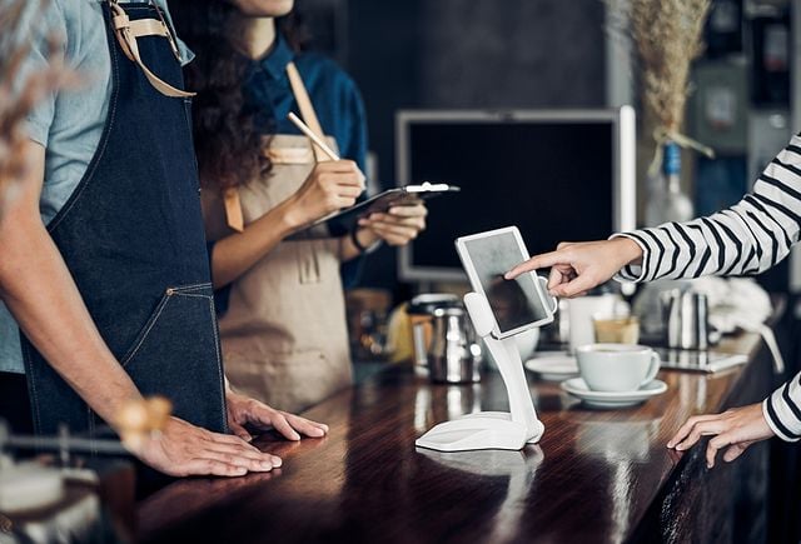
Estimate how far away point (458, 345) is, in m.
2.393
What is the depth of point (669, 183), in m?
3.244
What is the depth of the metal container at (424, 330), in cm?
256.4
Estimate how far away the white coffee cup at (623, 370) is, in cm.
212.5
